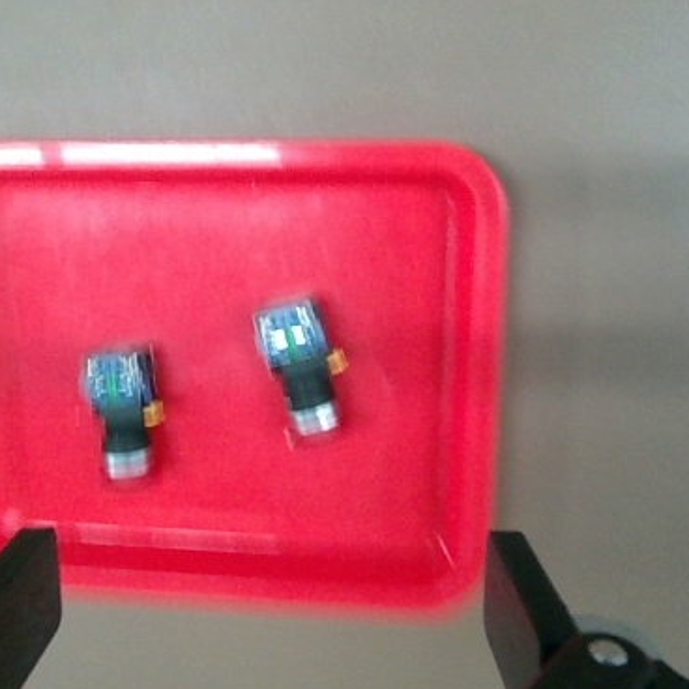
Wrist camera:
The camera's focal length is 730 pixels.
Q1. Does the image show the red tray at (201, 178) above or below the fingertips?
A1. Above.

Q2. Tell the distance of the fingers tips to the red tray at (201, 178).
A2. 27.6cm.

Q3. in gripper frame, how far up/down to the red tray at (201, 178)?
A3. Up by 10.8cm.

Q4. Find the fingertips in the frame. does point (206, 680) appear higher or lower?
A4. Lower.

